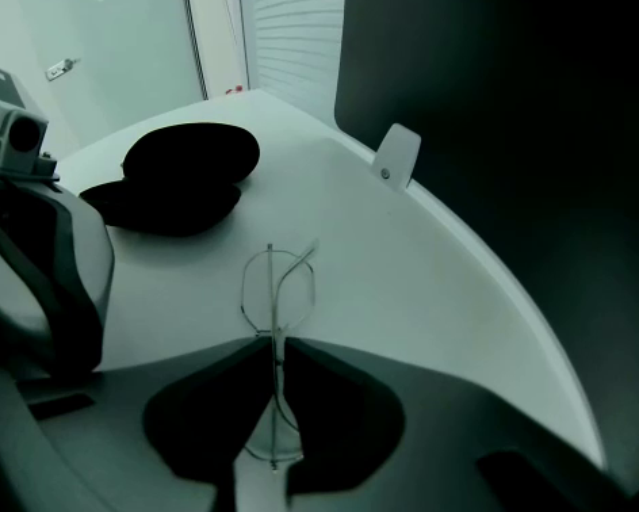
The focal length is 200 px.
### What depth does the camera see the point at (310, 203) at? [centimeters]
Around 18.2 centimeters.

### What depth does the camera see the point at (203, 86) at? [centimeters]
Around 83.8 centimeters.

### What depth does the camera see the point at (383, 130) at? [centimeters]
Around 18.5 centimeters.

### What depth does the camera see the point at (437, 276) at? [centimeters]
Around 15.8 centimeters.

